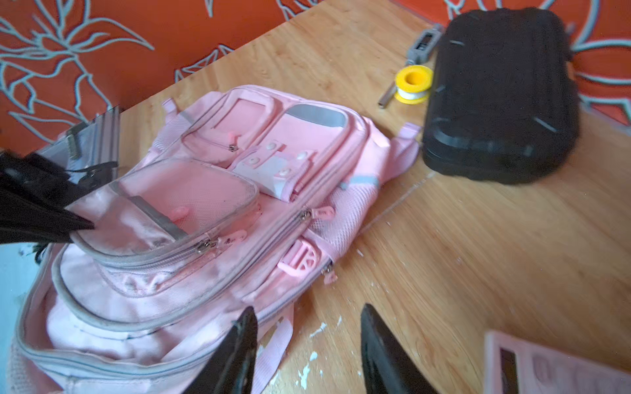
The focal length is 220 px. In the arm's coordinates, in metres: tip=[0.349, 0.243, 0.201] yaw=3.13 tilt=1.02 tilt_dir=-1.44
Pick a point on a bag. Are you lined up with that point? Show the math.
Bag: pixel (235, 214)
Spot straight below the gripper: (342, 324)
Gap right in the picture: about -0.084 m
Gap up in the picture: about 0.084 m
Picture right, in the arm's axes = (cos(yaw), sin(yaw)) = (cos(3.13), sin(3.13)) = (-1.000, 0.012)
Picture up, in the arm's axes = (-sin(yaw), cos(yaw)) = (-0.012, -1.000)
Move = gap right * picture right + gap up * picture up = -0.084 * (-1.000, 0.012) + 0.084 * (-0.012, -1.000) = (0.083, -0.085) m
Target = tip + move = (0.349, 0.243) + (0.083, -0.085) = (0.432, 0.158) m
Length of the move = sqrt(0.083^2 + (-0.085)^2) = 0.119 m
Lined up (within 0.02 m)? 0.119 >= 0.02, so no
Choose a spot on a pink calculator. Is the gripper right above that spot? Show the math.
Pink calculator: pixel (526, 368)
Spot straight below the gripper: (342, 324)
Gap right in the picture: about 0.154 m
Gap up in the picture: about -0.032 m
Picture right, in the arm's axes = (cos(yaw), sin(yaw)) = (cos(3.13), sin(3.13)) = (-1.000, 0.012)
Picture up, in the arm's axes = (-sin(yaw), cos(yaw)) = (-0.012, -1.000)
Move = gap right * picture right + gap up * picture up = 0.154 * (-1.000, 0.012) + (-0.032) * (-0.012, -1.000) = (-0.154, 0.034) m
Target = tip + move = (0.349, 0.243) + (-0.154, 0.034) = (0.195, 0.277) m
Length of the move = sqrt((-0.154)^2 + 0.034^2) = 0.158 m
Lined up (within 0.02 m)? 0.158 >= 0.02, so no
